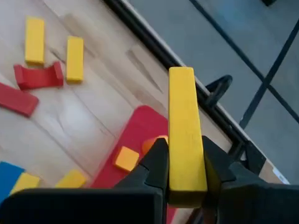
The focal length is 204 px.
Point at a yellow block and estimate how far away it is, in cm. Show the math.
Location: (184, 125)
Edges: (168, 137), (201, 136)
Span in the image = sqrt((201 - 168)^2 + (137 - 136)^2) = 33 px
True span ≈ 1.5 cm
Depth = focal length * true span / span in the image = 204 * 1.5 / 33 = 9.3 cm
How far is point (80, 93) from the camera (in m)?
0.337
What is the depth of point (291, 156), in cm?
181.9
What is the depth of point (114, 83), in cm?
36.8
